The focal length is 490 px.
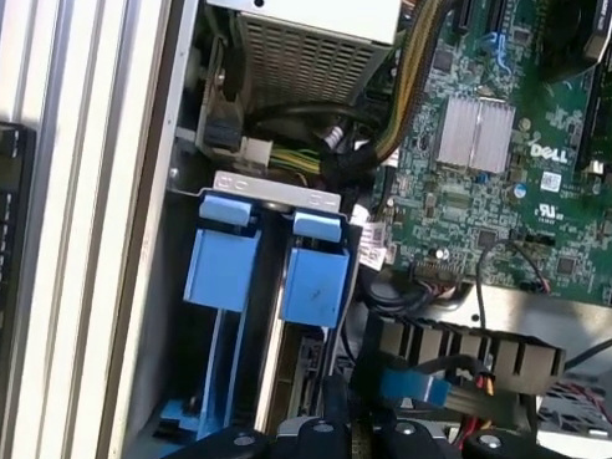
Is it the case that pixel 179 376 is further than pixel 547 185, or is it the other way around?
pixel 547 185

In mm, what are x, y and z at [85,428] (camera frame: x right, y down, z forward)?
(-149, 134, 327)

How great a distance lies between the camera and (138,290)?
0.156 m

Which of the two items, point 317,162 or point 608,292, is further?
point 608,292

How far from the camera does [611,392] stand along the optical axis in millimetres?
292

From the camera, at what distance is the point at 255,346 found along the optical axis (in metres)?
0.217

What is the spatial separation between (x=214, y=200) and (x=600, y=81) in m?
0.282

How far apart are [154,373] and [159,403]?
1.03 inches

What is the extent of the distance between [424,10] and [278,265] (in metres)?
0.137

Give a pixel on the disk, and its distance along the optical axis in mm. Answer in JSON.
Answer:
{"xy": [315, 286], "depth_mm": 174}

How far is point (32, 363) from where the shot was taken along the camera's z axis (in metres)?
0.323

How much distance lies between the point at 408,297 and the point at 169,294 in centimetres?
16.4

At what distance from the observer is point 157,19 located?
0.322m

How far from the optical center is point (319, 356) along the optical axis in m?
0.181

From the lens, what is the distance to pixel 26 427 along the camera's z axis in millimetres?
325

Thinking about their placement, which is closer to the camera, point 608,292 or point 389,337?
point 389,337

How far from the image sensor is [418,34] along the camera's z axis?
0.228 meters

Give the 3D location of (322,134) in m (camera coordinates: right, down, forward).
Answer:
(0.011, -0.060, 0.312)
